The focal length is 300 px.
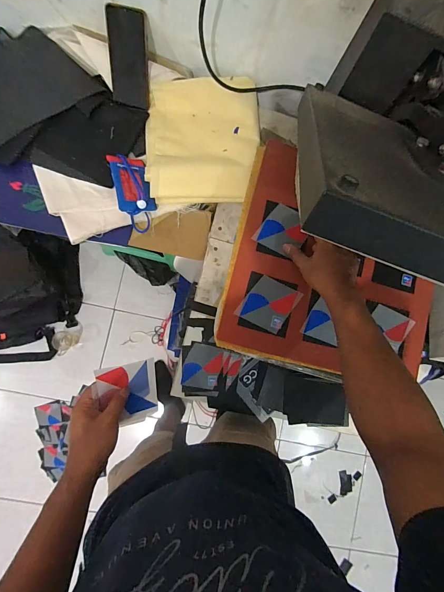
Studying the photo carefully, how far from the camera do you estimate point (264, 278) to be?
1.740 ft

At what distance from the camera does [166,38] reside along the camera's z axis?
630mm

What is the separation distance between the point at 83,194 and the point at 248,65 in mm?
444

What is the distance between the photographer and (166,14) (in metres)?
0.58

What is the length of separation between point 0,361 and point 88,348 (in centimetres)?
32.7

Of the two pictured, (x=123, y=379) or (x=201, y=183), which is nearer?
(x=123, y=379)

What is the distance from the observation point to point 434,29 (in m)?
0.41

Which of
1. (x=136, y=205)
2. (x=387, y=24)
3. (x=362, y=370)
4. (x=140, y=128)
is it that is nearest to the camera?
(x=362, y=370)

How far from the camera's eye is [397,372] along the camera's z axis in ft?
1.14

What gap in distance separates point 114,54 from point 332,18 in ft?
1.38

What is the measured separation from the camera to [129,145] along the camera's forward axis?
670mm

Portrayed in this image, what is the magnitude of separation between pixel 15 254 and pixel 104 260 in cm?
29.5

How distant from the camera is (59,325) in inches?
46.50

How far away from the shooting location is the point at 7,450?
119.5 cm

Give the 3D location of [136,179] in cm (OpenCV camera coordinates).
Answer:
(-17.4, -23.8, 62.0)

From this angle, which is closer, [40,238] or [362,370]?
[362,370]

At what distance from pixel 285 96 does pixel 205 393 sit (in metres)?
0.71

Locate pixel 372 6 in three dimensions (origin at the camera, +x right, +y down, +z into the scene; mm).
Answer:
(242, -465, 485)

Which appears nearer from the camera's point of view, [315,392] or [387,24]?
[387,24]

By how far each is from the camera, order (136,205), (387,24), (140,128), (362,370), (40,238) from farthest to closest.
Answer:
1. (40,238)
2. (140,128)
3. (136,205)
4. (387,24)
5. (362,370)

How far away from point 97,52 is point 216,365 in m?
0.70

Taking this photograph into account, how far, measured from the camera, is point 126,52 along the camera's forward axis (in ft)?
2.02

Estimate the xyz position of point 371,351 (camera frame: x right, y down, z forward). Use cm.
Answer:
(19.3, 7.3, 37.8)
